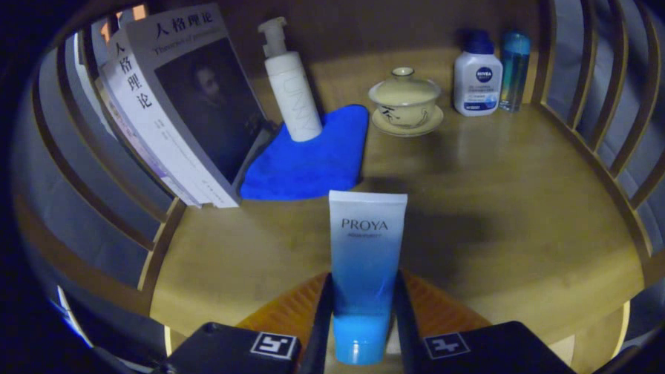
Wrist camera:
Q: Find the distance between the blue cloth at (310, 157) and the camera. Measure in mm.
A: 244 millimeters.
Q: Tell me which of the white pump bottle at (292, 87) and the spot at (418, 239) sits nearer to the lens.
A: The spot at (418, 239).
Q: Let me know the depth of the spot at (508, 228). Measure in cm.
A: 14.8 centimeters.
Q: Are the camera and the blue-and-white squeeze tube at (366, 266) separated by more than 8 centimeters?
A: Yes.
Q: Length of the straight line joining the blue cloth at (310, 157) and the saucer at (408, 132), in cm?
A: 10.9 centimeters.
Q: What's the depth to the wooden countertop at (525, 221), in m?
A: 0.145 meters.
